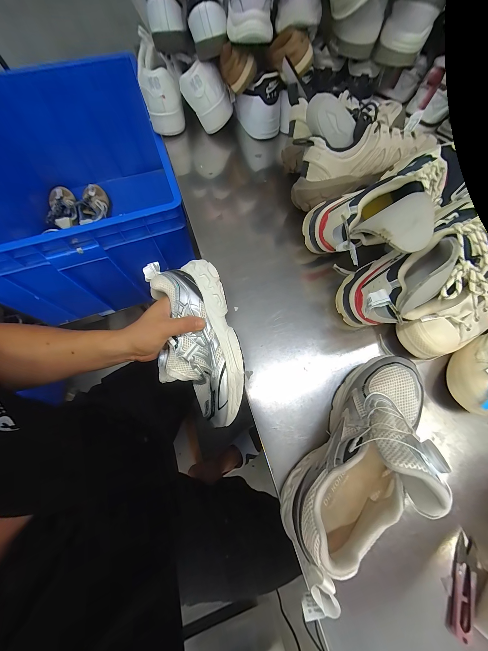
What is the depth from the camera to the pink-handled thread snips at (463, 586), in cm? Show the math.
Edges: (467, 535), (458, 639)
True span across the line of sight: about 12.8 cm
Span in pixels = sqrt((467 - 458)^2 + (639 - 535)^2) = 104 px
Focal length: about 220 px
Distance = focal length * true span / span in pixels = 220 * 12.8 / 104 = 27.1 cm
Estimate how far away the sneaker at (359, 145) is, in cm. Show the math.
Edges: (285, 146), (435, 146)
True span across the line of sight: about 27.6 cm
Span in pixels = 435 - 285 = 150 px
Distance = focal length * true span / span in pixels = 220 * 27.6 / 150 = 40.5 cm
